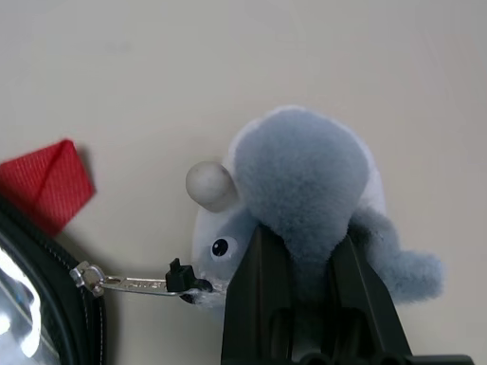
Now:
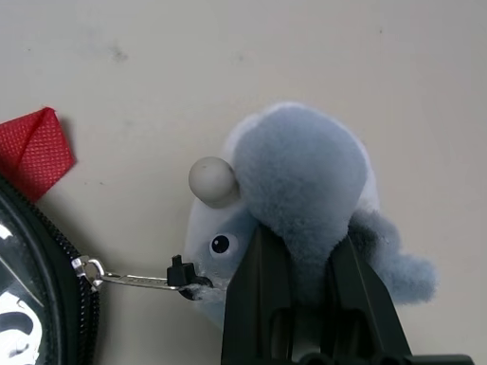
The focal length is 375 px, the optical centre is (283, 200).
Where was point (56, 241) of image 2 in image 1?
moved
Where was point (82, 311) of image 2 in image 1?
moved
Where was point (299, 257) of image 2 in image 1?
moved
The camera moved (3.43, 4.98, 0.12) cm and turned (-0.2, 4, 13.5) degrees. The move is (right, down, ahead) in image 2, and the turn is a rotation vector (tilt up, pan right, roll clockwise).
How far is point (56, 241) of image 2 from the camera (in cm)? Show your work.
In image 1: it moved, so can't triangulate
Depth: about 13.8 cm
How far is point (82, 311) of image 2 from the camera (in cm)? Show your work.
In image 1: it moved, so can't triangulate
Depth: about 13.8 cm
